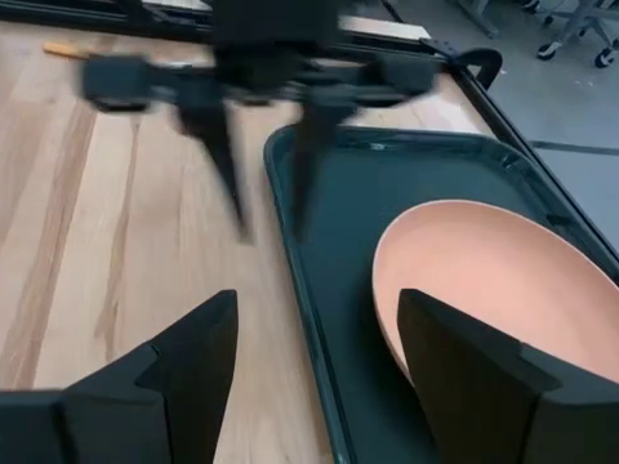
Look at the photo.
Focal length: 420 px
Looking at the image, is the tray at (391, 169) situated on the gripper's left or right?

The tray? right.

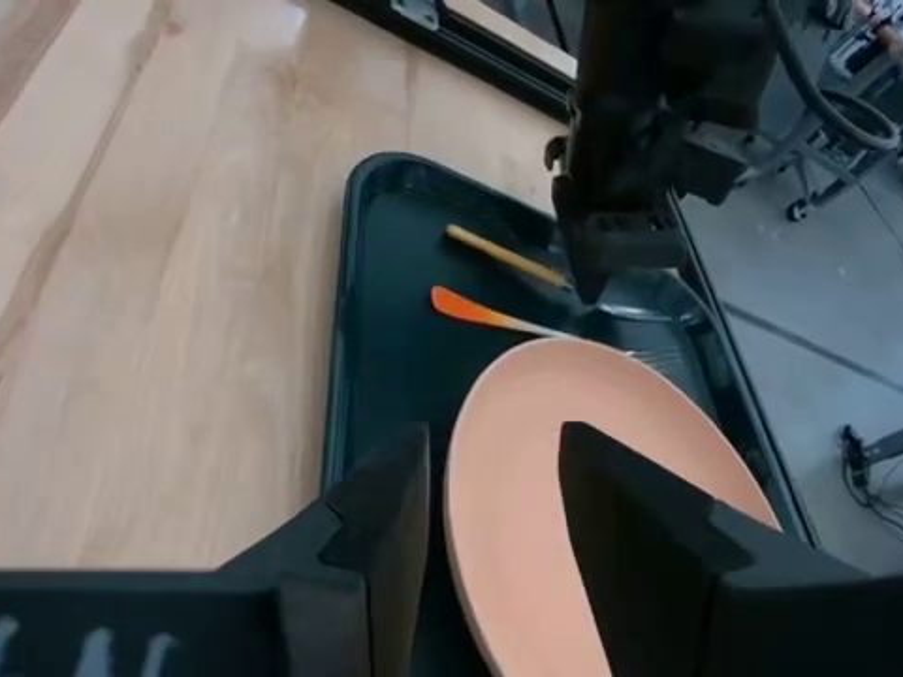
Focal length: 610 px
Looking at the image, is the tray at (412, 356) situated on the gripper's left or right?

The tray? left.

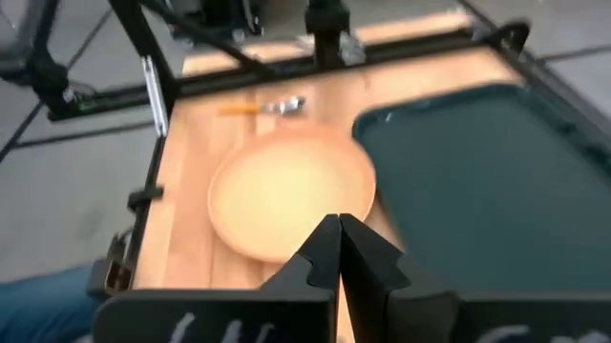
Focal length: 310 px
Looking at the image, is the tray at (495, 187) situated on the gripper's left or right?

The tray? right.

